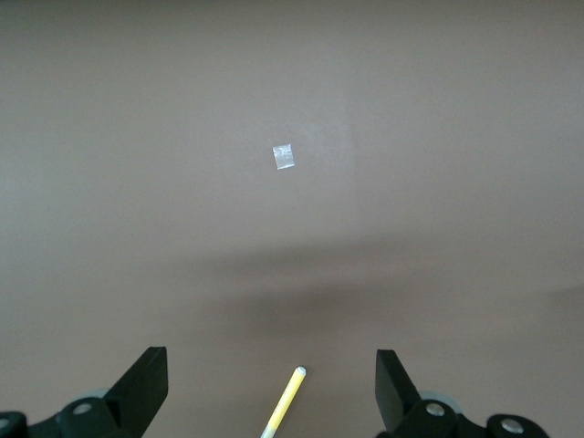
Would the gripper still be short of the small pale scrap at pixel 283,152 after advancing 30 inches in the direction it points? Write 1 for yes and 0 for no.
0
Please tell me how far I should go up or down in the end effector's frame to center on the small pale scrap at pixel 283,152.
5.0 inches up
